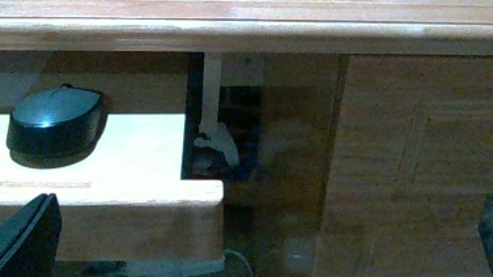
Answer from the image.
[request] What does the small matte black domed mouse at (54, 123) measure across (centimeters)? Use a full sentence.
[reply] The real-world width of the small matte black domed mouse at (54, 123) is close to 6.0 centimeters.
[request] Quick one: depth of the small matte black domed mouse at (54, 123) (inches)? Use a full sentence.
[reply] The small matte black domed mouse at (54, 123) lies at roughly 13.6 inches from the camera.
